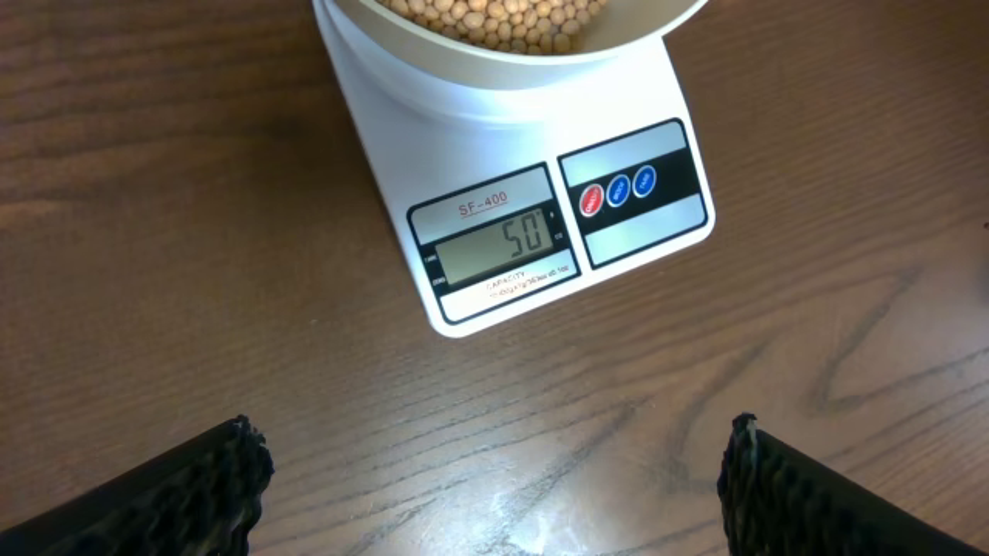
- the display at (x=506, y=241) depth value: 23 cm
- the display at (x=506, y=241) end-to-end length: 5 cm
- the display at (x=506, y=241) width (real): 2 cm
